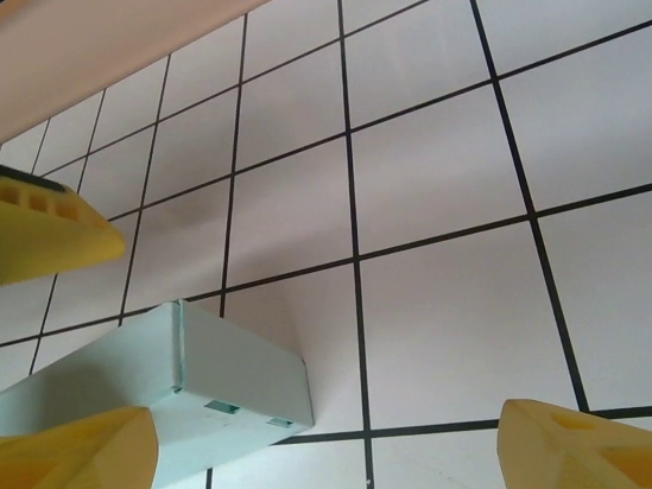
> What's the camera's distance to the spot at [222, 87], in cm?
About 43.1 centimetres.
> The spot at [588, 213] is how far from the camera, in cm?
About 23.5 centimetres.
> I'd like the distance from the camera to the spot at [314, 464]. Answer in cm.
About 24.2 centimetres.
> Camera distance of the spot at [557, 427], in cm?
About 7.6 centimetres.
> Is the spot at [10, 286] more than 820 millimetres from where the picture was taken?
No.
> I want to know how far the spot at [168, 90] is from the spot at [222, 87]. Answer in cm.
About 7.9 centimetres.
